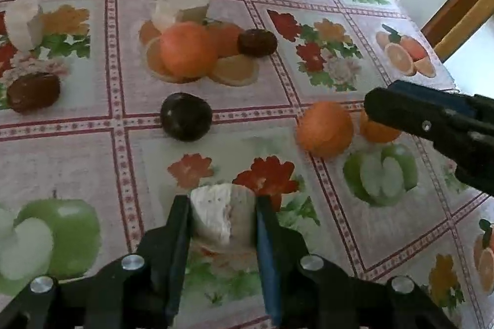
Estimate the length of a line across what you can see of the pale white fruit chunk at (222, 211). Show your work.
Actual size ≈ 2.6 cm
Opposite edges: (222, 183), (222, 254)
Size in the image = 254 - 183 = 71 px
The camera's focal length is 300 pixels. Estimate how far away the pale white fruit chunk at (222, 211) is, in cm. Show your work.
Depth = focal length × actual size / size in the image = 300 × 2.6 / 71 = 11.0 cm
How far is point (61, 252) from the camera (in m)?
0.118
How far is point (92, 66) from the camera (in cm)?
17.4
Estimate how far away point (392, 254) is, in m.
0.167
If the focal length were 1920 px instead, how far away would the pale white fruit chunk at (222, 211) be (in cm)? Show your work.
Depth = focal length × actual size / size in the image = 1920 × 2.6 / 71 = 70.3 cm
